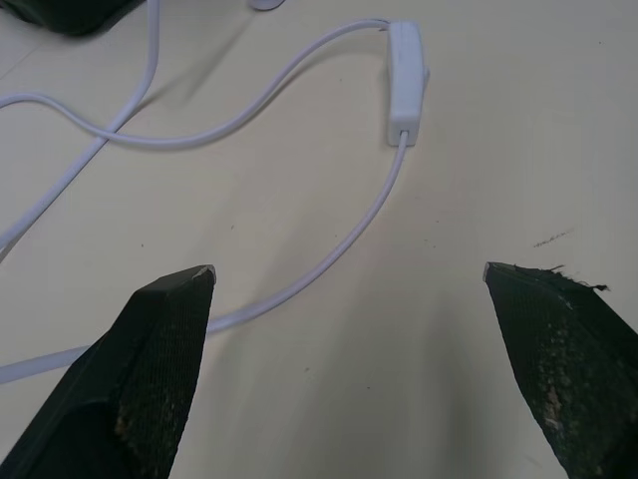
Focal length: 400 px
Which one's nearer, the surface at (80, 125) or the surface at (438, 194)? The surface at (438, 194).
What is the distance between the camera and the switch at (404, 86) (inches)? ~6.8 inches.
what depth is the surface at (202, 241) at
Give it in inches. ~7.1 inches.
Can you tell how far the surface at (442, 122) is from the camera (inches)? ~7.5 inches.
